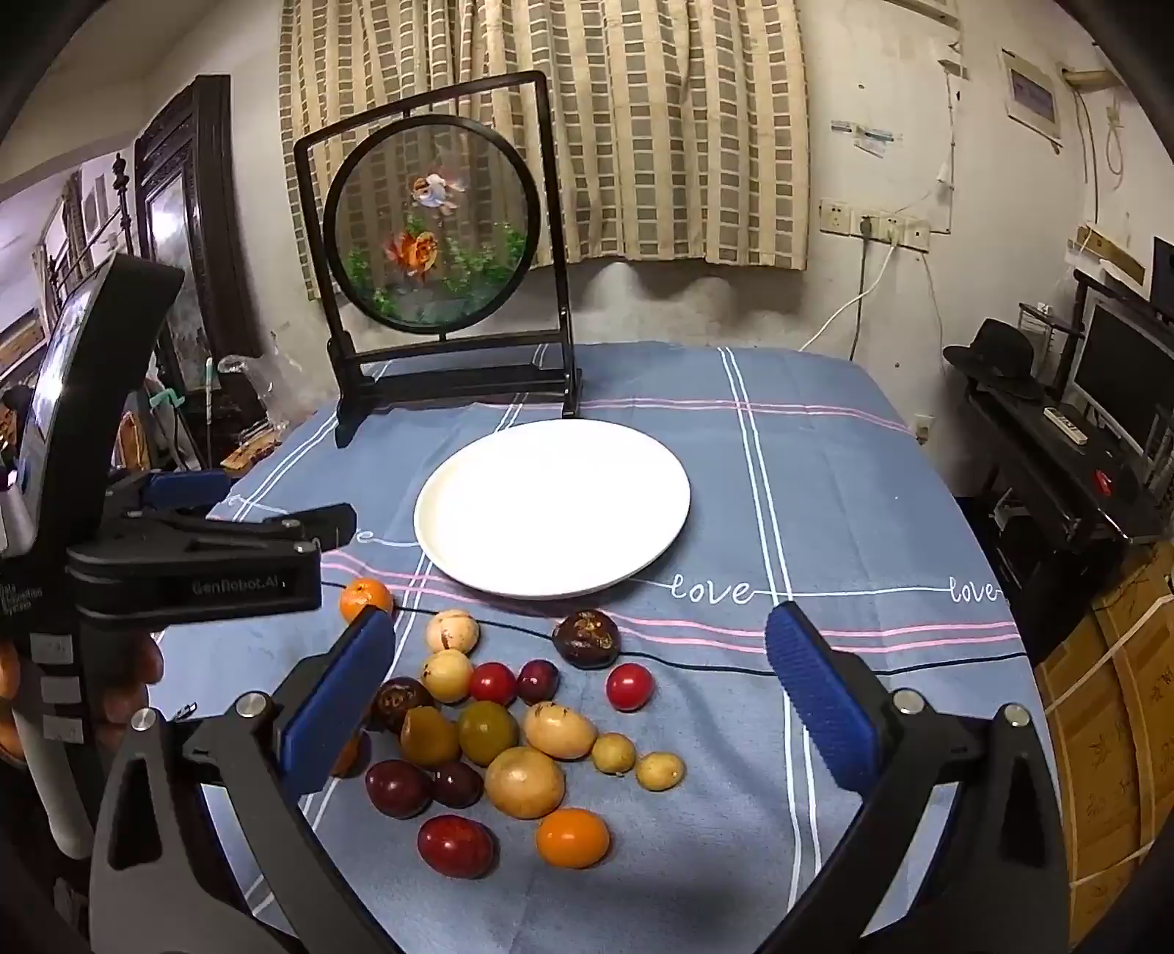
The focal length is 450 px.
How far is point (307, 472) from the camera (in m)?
0.529
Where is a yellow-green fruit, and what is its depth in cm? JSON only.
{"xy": [486, 730], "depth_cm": 23.8}
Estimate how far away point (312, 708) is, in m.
0.066
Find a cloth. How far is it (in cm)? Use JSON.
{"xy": [821, 501], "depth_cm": 39.4}
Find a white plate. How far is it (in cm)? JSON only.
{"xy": [548, 508], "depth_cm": 43.7}
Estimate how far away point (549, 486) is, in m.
0.463
